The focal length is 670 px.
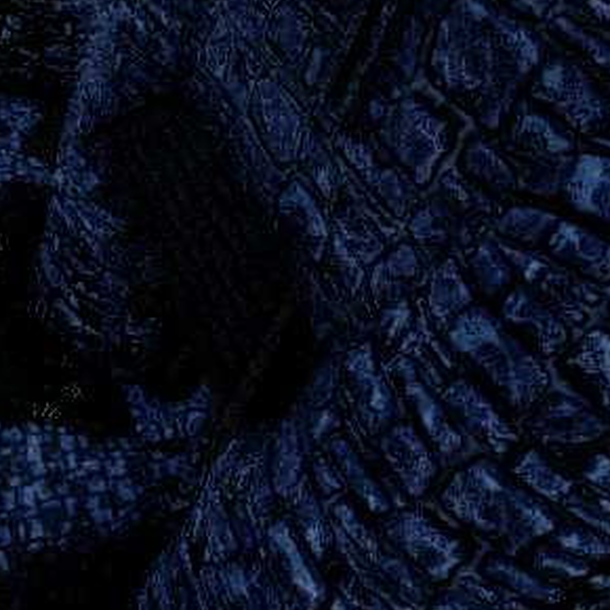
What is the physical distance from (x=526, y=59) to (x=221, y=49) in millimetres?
4933

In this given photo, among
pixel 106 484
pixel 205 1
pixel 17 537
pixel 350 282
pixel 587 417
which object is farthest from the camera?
pixel 106 484

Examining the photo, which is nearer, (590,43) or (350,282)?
(590,43)

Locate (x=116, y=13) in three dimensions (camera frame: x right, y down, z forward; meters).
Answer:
(-3.12, -4.80, 10.54)

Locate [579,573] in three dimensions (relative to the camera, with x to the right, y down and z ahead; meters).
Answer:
(1.98, 2.01, 5.63)

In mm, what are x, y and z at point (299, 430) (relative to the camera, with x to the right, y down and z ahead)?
(-117, 1313, 7255)

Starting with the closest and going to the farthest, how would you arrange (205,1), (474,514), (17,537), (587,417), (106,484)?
1. (587,417)
2. (474,514)
3. (205,1)
4. (17,537)
5. (106,484)

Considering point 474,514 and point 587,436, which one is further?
point 474,514

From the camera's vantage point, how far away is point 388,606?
6.47m

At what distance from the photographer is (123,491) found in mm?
12145

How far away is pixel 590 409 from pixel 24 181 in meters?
15.8

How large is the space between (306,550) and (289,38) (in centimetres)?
561

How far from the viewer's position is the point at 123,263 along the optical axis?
1250cm

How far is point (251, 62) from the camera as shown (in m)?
8.53

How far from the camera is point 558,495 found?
5.29 m

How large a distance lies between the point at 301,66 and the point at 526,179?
328 cm

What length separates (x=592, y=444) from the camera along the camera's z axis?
506 centimetres

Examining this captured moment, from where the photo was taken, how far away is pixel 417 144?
20.9 ft

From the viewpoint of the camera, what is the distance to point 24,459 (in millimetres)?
11745

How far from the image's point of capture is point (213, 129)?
9.50 meters

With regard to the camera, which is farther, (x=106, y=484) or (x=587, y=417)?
(x=106, y=484)

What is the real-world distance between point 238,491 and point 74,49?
1736cm

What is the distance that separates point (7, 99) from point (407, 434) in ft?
59.9
